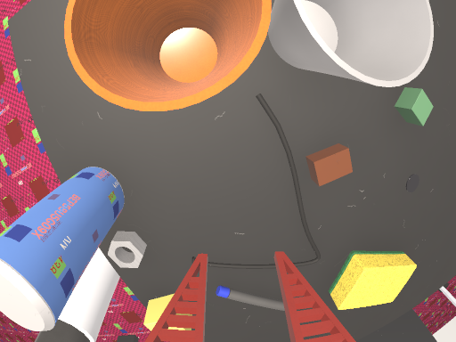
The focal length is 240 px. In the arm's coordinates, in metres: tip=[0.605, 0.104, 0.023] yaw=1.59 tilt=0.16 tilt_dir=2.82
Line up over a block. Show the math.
Block: at (329, 164)
Spot straight below the gripper: (229, 197)
Gap right in the picture ≈ 0.081 m
Gap up in the picture ≈ 0.033 m
Picture right, in the arm's axes = (cos(yaw), sin(yaw)) = (cos(1.59), sin(1.59)) = (-0.019, 1.000)
Picture up, in the arm's axes = (-sin(yaw), cos(yaw)) = (-1.000, -0.019)
Move = gap right × picture right + gap up × picture up = 0.081 × (-0.019, 1.000) + 0.033 × (-1.000, -0.019) = (-0.035, 0.080) m
Target = tip + move = (0.605, 0.104) + (-0.035, 0.080) = (0.570, 0.184) m
Distance to move = √((-0.035)² + 0.080²) = 0.087 m
Lined up before the move (within 0.02 m)? 0.087 ≥ 0.02, so no
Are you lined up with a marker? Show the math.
Marker: at (249, 298)
Spot straight below the gripper: (229, 197)
Gap right in the picture ≈ 0.022 m
Gap up in the picture ≈ -0.122 m
Picture right, in the arm's axes = (cos(yaw), sin(yaw)) = (cos(1.59), sin(1.59)) = (-0.019, 1.000)
Picture up, in the arm's axes = (-sin(yaw), cos(yaw)) = (-1.000, -0.019)
Move = gap right × picture right + gap up × picture up = 0.022 × (-0.019, 1.000) + (-0.122) × (-1.000, -0.019) = (0.122, 0.024) m
Target = tip + move = (0.605, 0.104) + (0.122, 0.024) = (0.727, 0.128) m
Distance to move = √(0.122² + 0.024²) = 0.124 m
Lined up (within 0.02 m)? 0.124 ≥ 0.02, so no
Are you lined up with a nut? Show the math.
Nut: at (124, 255)
Spot straight below the gripper: (229, 197)
Gap right in the picture ≈ -0.105 m
Gap up in the picture ≈ -0.059 m
Picture right, in the arm's axes = (cos(yaw), sin(yaw)) = (cos(1.59), sin(1.59)) = (-0.019, 1.000)
Picture up, in the arm's axes = (-sin(yaw), cos(yaw)) = (-1.000, -0.019)
Move = gap right × picture right + gap up × picture up = -0.105 × (-0.019, 1.000) + (-0.059) × (-1.000, -0.019) = (0.061, -0.104) m
Target = tip + move = (0.605, 0.104) + (0.061, -0.104) = (0.666, 0.000) m
Distance to move = √(0.061² + (-0.104)²) = 0.121 m
Lined up (within 0.02 m)? 0.121 ≥ 0.02, so no
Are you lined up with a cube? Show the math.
Cube: at (414, 106)
Spot straight below the gripper: (229, 197)
Gap right in the picture ≈ 0.165 m
Gap up in the picture ≈ 0.090 m
Picture right, in the arm's axes = (cos(yaw), sin(yaw)) = (cos(1.59), sin(1.59)) = (-0.019, 1.000)
Picture up, in the arm's axes = (-sin(yaw), cos(yaw)) = (-1.000, -0.019)
Move = gap right × picture right + gap up × picture up = 0.165 × (-0.019, 1.000) + 0.090 × (-1.000, -0.019) = (-0.093, 0.163) m
Target = tip + move = (0.605, 0.104) + (-0.093, 0.163) = (0.512, 0.267) m
Distance to move = √((-0.093)² + 0.163²) = 0.188 m
Lined up (within 0.02 m)? 0.188 ≥ 0.02, so no
